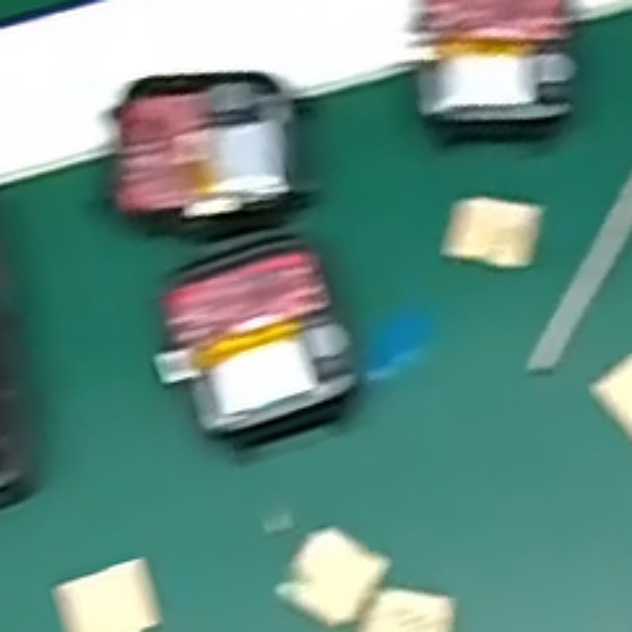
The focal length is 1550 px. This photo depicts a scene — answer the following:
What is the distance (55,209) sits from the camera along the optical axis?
0.356 meters

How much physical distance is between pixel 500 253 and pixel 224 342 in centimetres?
6.4

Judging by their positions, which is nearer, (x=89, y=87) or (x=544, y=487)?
(x=544, y=487)

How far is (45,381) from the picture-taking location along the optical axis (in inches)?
13.49

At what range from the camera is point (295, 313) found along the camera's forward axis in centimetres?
34.2

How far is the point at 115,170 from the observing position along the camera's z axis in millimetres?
360

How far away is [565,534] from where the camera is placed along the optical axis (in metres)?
0.319

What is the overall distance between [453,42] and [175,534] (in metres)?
0.130

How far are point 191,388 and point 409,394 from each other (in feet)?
0.154

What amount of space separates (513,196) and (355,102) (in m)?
0.043

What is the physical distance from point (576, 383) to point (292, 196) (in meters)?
0.078

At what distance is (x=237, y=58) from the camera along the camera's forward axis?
0.367 meters

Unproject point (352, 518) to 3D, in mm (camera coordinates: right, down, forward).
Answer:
(8, 43, 329)

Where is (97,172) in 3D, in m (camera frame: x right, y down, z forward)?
(-0.049, -0.032, 0.360)

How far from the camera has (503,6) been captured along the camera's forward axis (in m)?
0.361

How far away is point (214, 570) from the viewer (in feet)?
1.077

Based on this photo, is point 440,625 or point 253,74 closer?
point 440,625

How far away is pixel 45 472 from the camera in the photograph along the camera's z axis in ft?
1.109

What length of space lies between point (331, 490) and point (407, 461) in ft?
0.056

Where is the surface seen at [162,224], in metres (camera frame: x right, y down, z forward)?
(-0.034, -0.020, 0.353)
